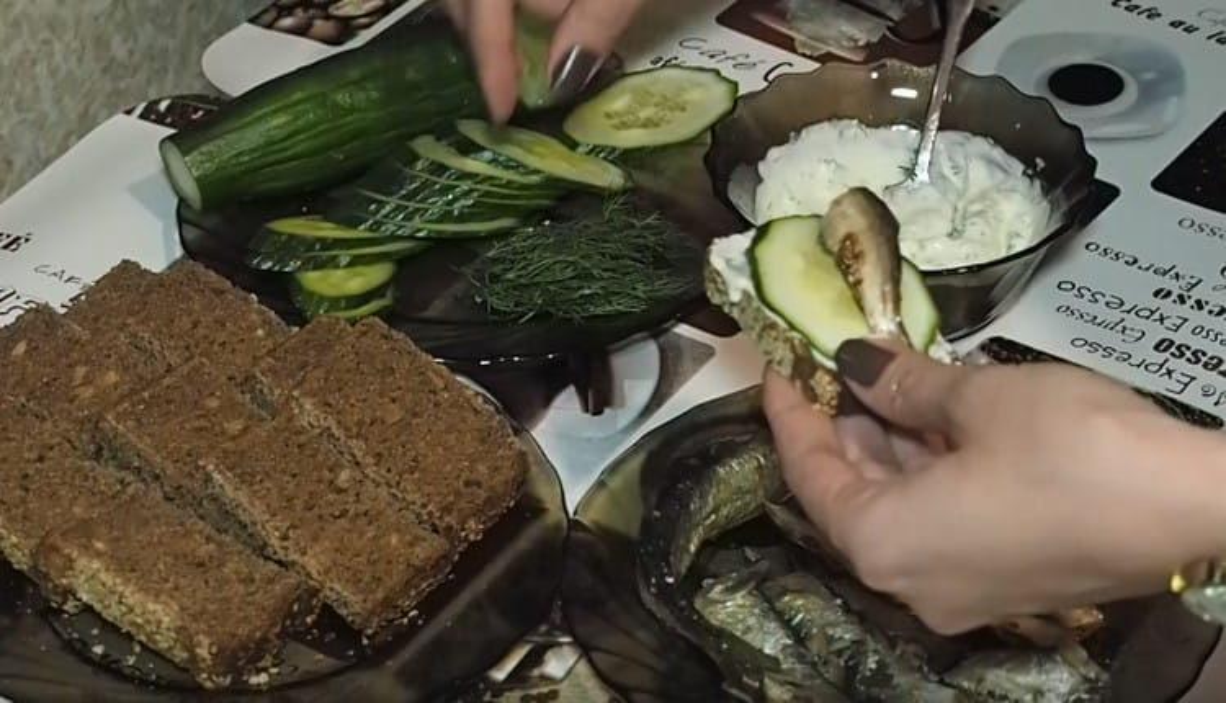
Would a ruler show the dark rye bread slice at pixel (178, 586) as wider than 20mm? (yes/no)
Yes.
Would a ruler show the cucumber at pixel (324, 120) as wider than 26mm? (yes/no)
Yes.
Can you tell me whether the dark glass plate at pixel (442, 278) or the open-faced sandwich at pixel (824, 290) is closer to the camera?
The open-faced sandwich.
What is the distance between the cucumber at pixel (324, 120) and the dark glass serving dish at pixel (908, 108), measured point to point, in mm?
Approximately 212mm.
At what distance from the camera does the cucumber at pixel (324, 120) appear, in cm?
Approximately 102.4cm.
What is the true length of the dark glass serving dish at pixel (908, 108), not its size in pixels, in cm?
Approximately 13.3cm.
